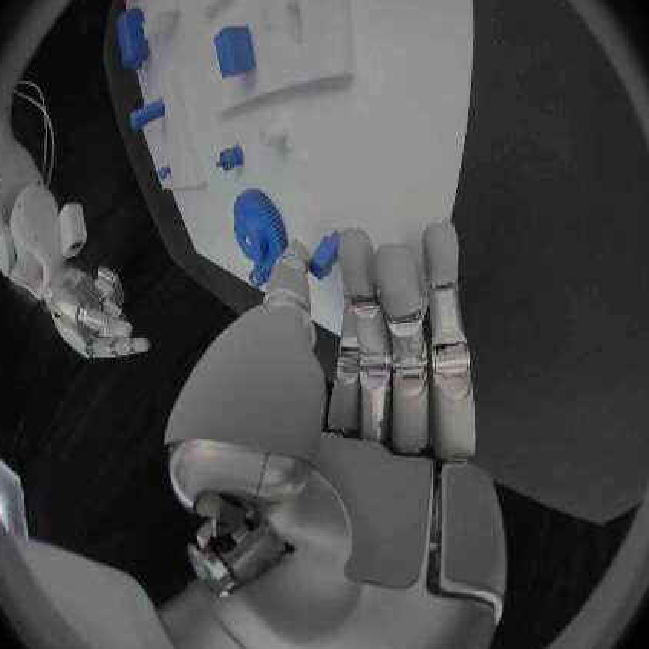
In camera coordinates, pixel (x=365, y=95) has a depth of 8.5 cm.
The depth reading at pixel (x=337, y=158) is 11.8 cm.
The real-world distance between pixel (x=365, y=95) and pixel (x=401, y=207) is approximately 5.7 cm.
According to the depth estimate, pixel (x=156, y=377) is 70.0 cm from the camera.
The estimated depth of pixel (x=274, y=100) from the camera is 10.7 cm.
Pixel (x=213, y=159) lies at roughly 17.5 cm from the camera.
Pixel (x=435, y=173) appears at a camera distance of 9.2 cm.
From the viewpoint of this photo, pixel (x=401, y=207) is 11.5 cm away.
